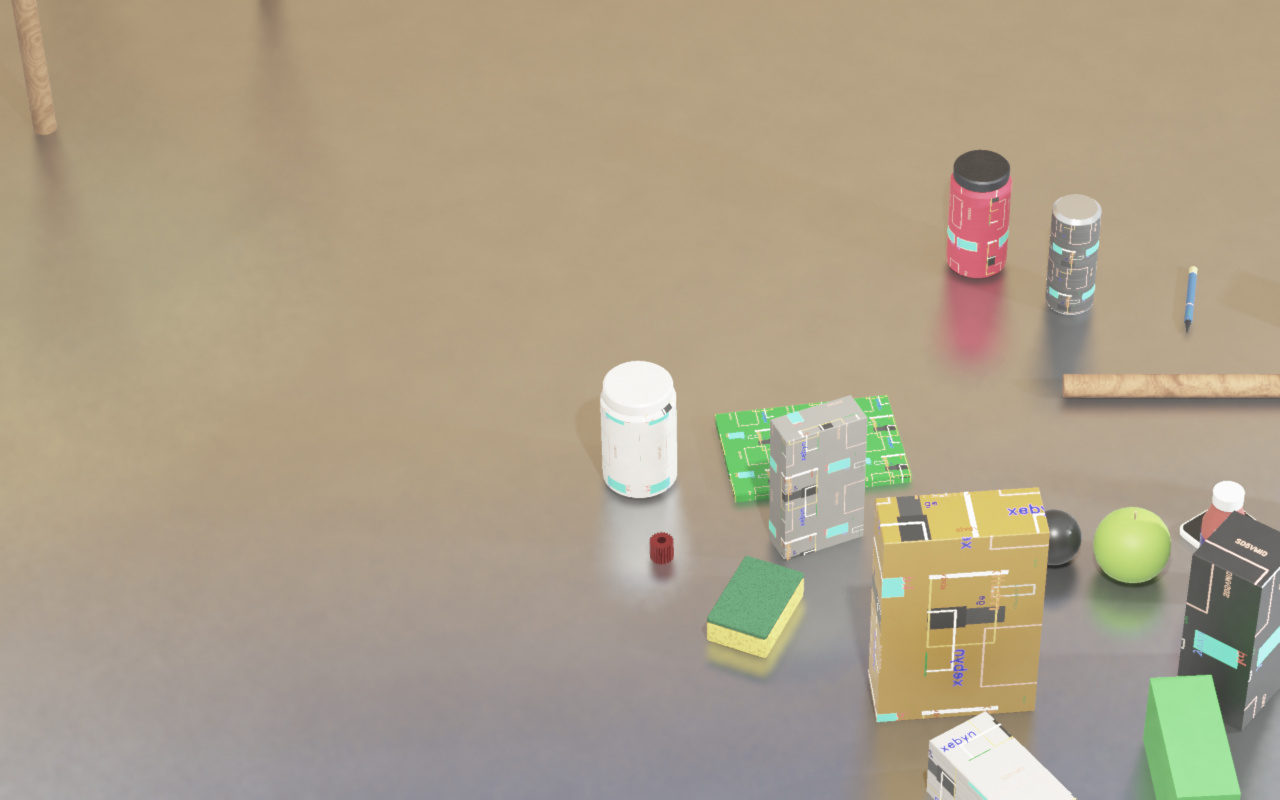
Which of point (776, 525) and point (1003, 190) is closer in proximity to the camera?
point (776, 525)

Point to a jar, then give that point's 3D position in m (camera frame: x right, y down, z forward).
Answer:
(638, 429), at (-0.002, 0.030, 3.464)

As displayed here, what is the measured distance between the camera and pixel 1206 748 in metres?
3.145

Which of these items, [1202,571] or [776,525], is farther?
[776,525]

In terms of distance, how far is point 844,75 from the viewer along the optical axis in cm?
408.5

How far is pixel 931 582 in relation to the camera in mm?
3171

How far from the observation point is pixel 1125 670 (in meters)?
3.338

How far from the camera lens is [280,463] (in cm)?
358.6

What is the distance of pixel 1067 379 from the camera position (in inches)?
142.73

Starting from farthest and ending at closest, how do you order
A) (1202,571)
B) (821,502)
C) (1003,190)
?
(1003,190), (821,502), (1202,571)

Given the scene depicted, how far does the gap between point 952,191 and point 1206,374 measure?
34.7 centimetres

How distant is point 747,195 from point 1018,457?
52.9 cm

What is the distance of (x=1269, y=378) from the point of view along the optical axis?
11.877 ft

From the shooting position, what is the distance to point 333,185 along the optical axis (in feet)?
12.934

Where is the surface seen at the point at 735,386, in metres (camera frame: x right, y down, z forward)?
(0.103, -0.015, 3.665)

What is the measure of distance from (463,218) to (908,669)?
0.919 meters

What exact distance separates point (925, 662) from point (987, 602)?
0.308ft

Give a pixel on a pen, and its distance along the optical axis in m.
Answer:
[1190, 297], 3.749 m

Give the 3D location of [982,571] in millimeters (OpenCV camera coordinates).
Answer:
(320, 160, 3166)
